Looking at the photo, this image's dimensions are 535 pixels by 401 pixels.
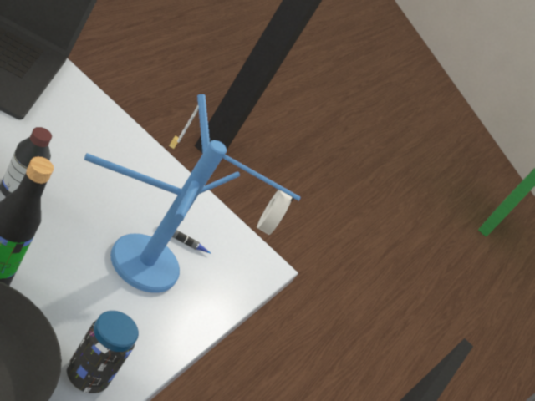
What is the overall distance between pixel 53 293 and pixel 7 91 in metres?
0.431

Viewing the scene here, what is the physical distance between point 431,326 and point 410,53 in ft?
6.584

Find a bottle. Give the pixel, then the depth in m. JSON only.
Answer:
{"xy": [22, 217], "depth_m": 1.123}

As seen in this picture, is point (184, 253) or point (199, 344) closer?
point (199, 344)

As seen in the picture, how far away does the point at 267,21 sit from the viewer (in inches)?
158.88

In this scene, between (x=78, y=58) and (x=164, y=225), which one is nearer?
(x=164, y=225)

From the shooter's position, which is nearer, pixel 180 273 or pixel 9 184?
pixel 9 184

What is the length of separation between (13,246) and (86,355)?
17.2 centimetres

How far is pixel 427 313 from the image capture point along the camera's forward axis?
120.30 inches

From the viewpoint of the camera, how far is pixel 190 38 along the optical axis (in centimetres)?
357.9

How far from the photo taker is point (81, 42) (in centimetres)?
317.1

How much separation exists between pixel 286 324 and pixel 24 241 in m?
1.587

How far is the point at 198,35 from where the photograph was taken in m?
3.628

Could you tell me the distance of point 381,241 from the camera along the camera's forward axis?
3.228 metres

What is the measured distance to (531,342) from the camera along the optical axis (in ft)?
10.663

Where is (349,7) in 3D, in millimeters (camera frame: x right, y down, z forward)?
(437, -1023, 4633)

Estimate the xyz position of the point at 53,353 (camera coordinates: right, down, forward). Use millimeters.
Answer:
(-282, 202, 1148)

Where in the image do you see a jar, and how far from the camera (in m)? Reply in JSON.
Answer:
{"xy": [102, 352], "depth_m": 1.118}

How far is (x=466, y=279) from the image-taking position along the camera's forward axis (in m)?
3.337
